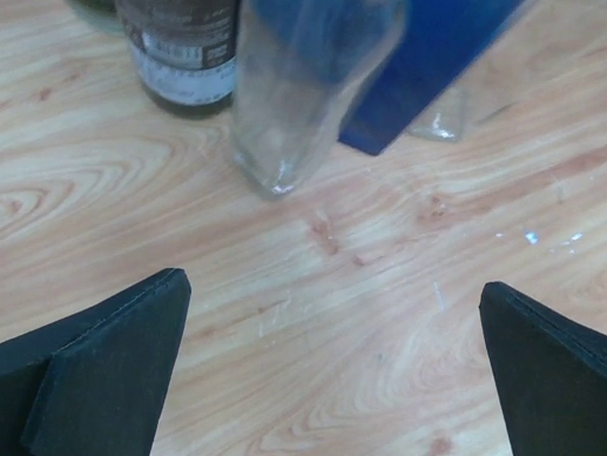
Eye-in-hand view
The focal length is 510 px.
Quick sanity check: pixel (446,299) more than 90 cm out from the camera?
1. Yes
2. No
2. No
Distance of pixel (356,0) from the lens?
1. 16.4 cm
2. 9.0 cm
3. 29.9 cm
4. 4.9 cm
1. 16.4 cm
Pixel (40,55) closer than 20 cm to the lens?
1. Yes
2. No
2. No
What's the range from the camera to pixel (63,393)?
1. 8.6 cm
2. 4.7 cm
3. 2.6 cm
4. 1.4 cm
1. 8.6 cm
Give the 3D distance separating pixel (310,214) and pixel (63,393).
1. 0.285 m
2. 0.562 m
1. 0.285 m
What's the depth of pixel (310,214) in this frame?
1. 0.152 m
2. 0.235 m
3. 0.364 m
3. 0.364 m
